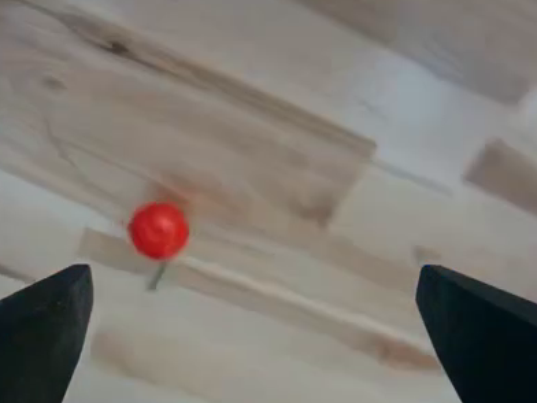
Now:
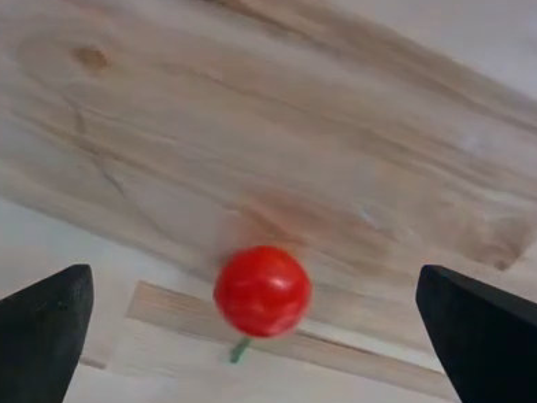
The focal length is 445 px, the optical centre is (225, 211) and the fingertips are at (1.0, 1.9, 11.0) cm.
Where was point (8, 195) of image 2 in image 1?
[5, 167]
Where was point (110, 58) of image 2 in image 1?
[66, 84]
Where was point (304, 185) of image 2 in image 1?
[185, 164]
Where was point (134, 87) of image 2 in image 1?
[81, 102]
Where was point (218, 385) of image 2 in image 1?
[144, 310]
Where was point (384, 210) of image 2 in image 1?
[239, 183]
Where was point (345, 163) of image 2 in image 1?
[210, 151]
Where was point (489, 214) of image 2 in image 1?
[305, 187]
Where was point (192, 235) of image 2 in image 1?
[118, 195]
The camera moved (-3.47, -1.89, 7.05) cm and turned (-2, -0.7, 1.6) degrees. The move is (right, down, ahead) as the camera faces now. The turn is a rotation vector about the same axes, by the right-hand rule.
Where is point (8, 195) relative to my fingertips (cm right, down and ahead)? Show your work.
Same point in image 1: (5, 167)
Lens distortion: small
Corrected for the turn = (5, 167) rotated by (2, 0.7, -1.6) degrees = (10, 158)
Parallax in y = 158 - 195 = -37 px
Pixels from centre = 158 - 211 = -53 px
Depth = (focal length · move down - pixels from centre · move ahead) / parallax = (445 · (-1.89) - (-53) · 7.05) / (-37) = (-841.05 - (-373.65)) / (-37) = -467.4 / (-37) = 12.6 cm
Right of the camera = (x - centre x) · depth / focal length = (8 - 225) · 12.6 / 445 = -6.1 cm
Down from the camera = (y - centre y) · depth / focal length = (195 - 211) · 12.6 / 445 = -0.5 cm
From the fingertips = (right, down, depth) - fingertips = (-6.1, -0.5, 12.6) - (1.0, 1.9, 11.0) = (-7.1, -2.4, 1.6) cm
Would closing now pinch that exact spot? no
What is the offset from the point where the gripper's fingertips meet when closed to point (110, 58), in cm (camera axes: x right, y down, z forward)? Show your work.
Same point in image 1: (66, 84)
Lens distortion: small
Corrected for the turn = (66, 84) rotated by (2, 0.7, -1.6) degrees = (67, 72)
Parallax in x = 67 - 110 = -43 px
Pixels from centre = 67 - 225 = -158 px
Depth = (focal length · move right - pixels from centre · move ahead) / parallax = (445 · (-3.47) - (-158) · 7.05) / (-43) = (-1544.15 - (-1113.9)) / (-43) = -430.25 / (-43) = 10.0 cm
Right of the camera = (x - centre x) · depth / focal length = (110 - 225) · 10.0 / 445 = -2.6 cm
Down from the camera = (y - centre y) · depth / focal length = (58 - 211) · 10.0 / 445 = -3.4 cm
From the fingertips = (right, down, depth) - fingertips = (-2.6, -3.4, 10.0) - (1.0, 1.9, 11.0) = (-3.6, -5.3, -1.0) cm
Would closing now pinch that exact spot? no
